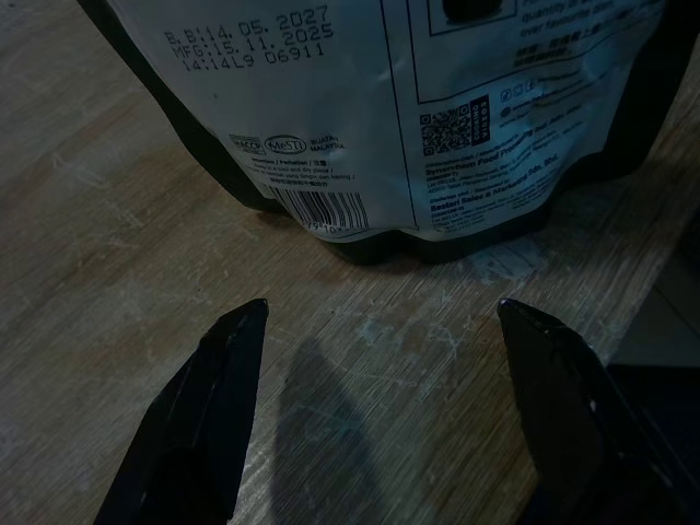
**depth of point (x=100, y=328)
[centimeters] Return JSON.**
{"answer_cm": 14.8}

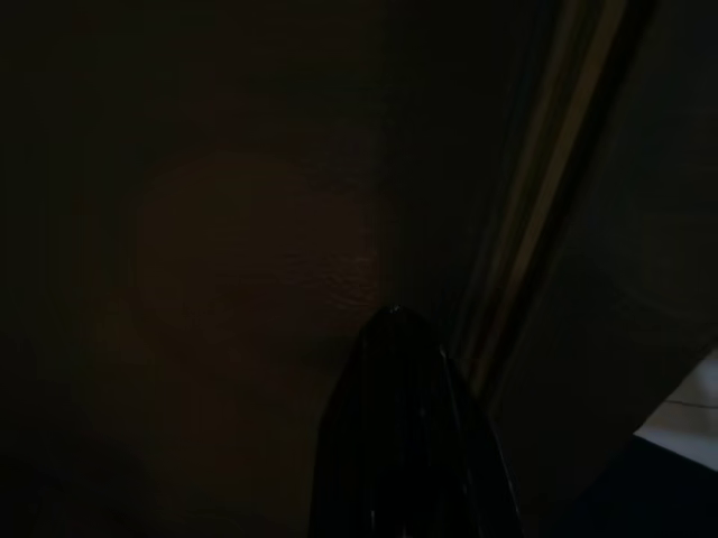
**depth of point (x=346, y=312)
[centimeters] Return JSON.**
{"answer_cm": 12.0}

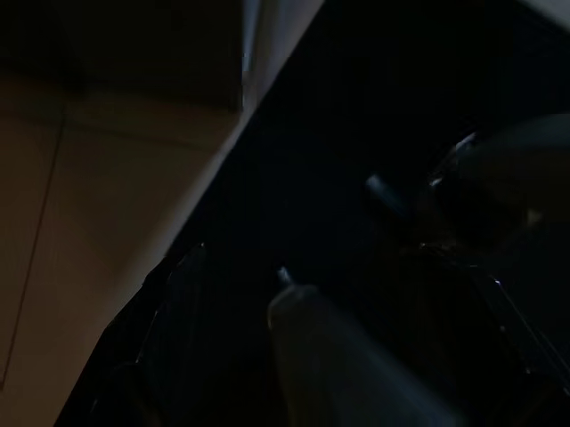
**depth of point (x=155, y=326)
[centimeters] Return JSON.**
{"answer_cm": 7.2}

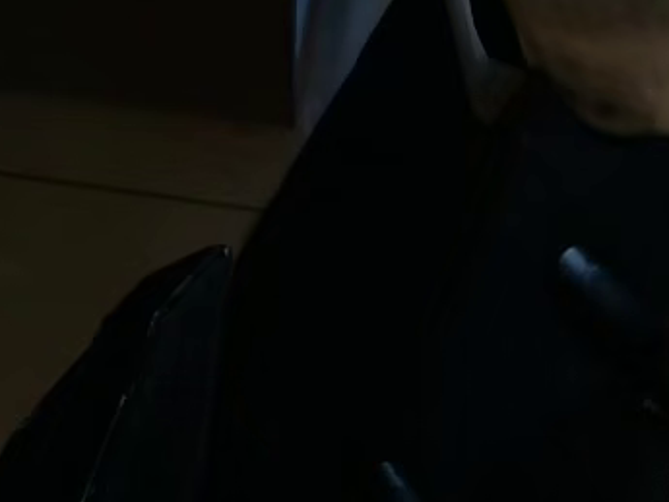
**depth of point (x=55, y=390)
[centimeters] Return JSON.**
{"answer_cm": 8.4}

